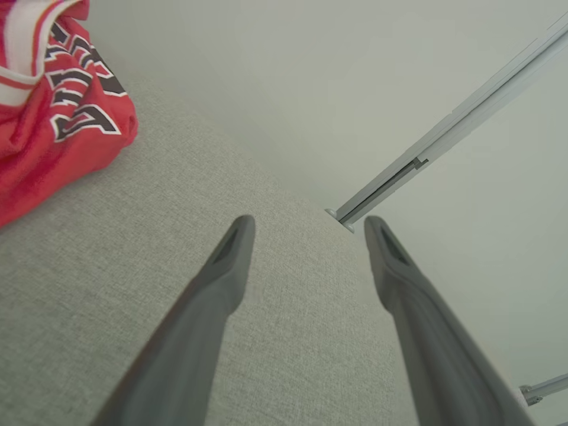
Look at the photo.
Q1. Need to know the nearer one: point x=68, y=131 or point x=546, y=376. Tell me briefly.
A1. Point x=68, y=131 sits closer.

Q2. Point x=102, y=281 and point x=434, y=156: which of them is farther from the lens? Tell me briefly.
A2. My answer is point x=434, y=156.

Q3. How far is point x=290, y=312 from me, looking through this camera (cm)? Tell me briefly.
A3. The camera is 26.3 cm from point x=290, y=312.

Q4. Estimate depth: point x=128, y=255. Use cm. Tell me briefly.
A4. The camera is 21.0 cm from point x=128, y=255.

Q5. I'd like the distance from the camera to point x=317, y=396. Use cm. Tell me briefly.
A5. 22.6 cm from the camera.

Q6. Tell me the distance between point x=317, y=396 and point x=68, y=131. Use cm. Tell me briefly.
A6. They're about 25.5 cm apart.

